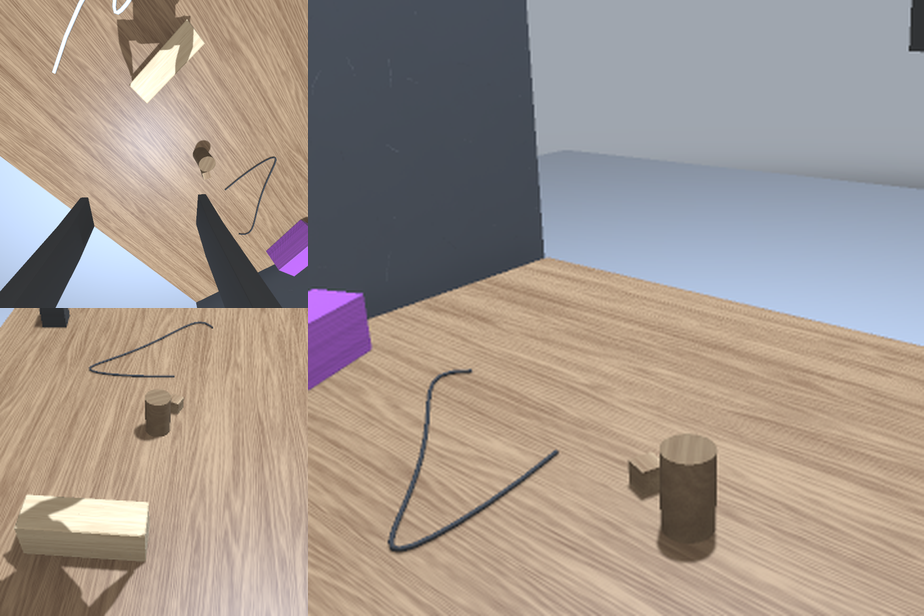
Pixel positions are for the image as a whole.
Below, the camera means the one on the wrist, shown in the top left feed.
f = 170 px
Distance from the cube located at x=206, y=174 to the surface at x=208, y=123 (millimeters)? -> 121 mm
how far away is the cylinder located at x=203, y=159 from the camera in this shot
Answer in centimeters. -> 34.6 cm
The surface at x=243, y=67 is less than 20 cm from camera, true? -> no
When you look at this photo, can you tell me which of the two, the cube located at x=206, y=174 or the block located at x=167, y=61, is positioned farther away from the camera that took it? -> the cube
